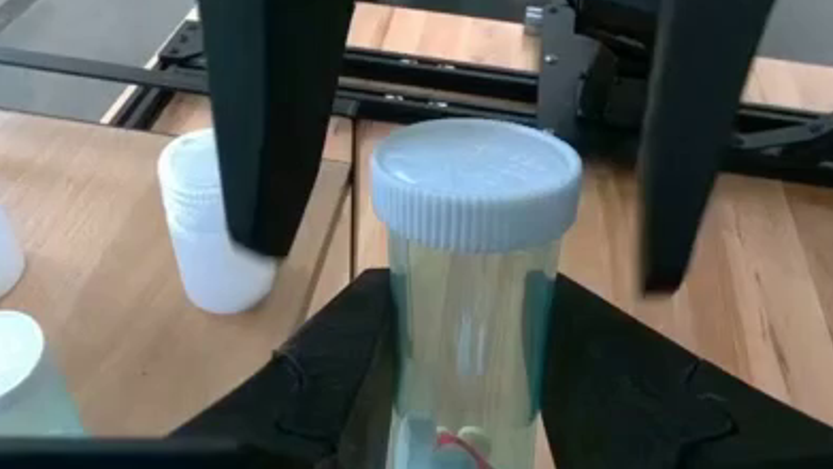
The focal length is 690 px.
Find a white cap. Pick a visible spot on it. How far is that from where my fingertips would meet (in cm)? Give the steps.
Where the fingertips would meet: at (475, 305), depth ≈ 11.0 cm
White cap: at (476, 178), depth ≈ 8.7 cm
Forward = object depth − fingertip depth = 8.7 − 11.0 = -2.3 cm
Right of the fingertips ≈ -0.2 cm
Down from the fingertips ≈ -2.0 cm
Distance = √(forward² + right² + down²) = √((-2.3)² + (-0.2)² + (-2.0)²) = 3.1 cm
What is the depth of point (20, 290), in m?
0.252
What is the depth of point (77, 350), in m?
0.236
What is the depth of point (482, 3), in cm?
213.8
